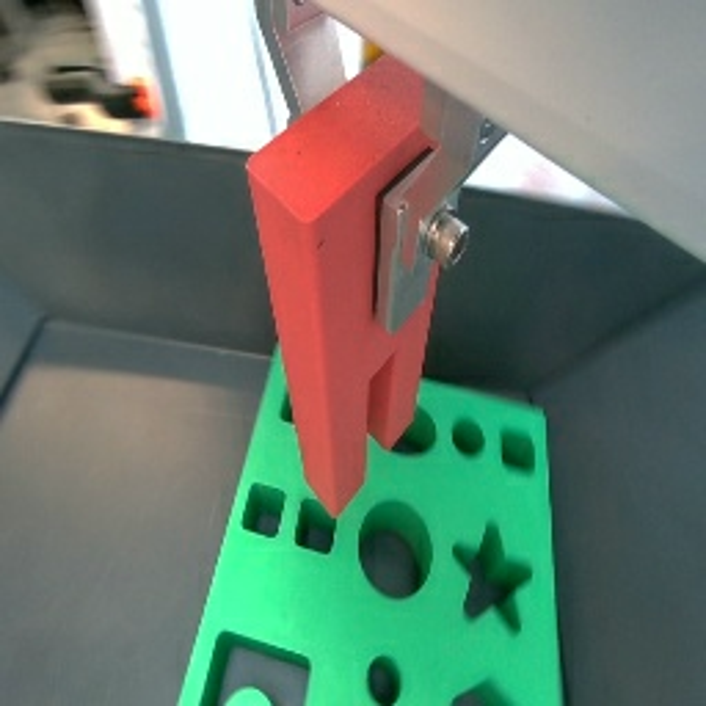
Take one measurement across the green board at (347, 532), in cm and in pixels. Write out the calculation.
Real size: about 23.3 cm
Opposite edges: (227, 532), (550, 532)
Size in pixels = 550 - 227 = 323 px
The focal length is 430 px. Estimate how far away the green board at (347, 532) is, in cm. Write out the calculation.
Depth = focal length * real size / size in pixels = 430 * 23.3 / 323 = 31.0 cm
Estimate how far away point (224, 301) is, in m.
0.402
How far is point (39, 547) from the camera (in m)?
0.339
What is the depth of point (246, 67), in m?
0.353
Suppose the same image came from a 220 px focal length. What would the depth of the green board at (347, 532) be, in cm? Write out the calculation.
Depth = focal length * real size / size in pixels = 220 * 23.3 / 323 = 15.9 cm
